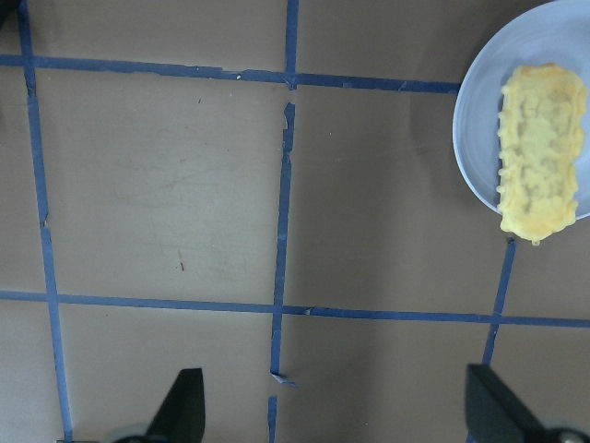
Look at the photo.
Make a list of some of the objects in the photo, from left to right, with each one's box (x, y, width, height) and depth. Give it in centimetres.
- white plate: [453, 0, 137, 219], 38.3 cm
- yellow waffle: [498, 64, 89, 181], 39.3 cm

